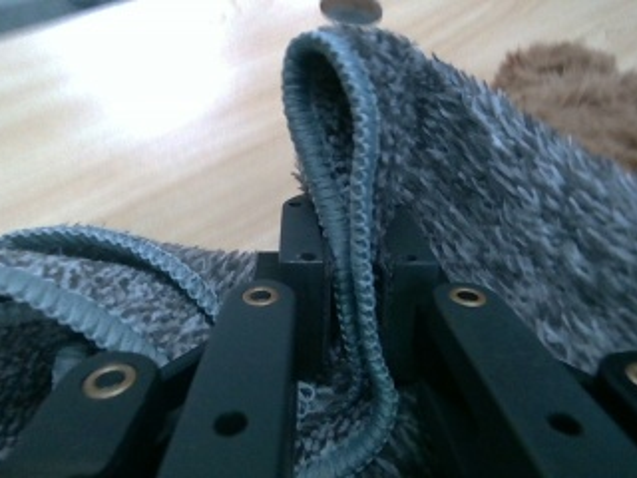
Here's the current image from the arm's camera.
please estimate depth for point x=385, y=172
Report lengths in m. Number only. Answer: 0.096
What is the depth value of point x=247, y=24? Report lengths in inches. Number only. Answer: 12.3
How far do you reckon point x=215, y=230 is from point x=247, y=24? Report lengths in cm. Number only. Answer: 17.4
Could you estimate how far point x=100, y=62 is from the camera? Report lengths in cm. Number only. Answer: 27.8
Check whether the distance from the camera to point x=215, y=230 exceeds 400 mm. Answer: No
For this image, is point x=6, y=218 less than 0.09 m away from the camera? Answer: No
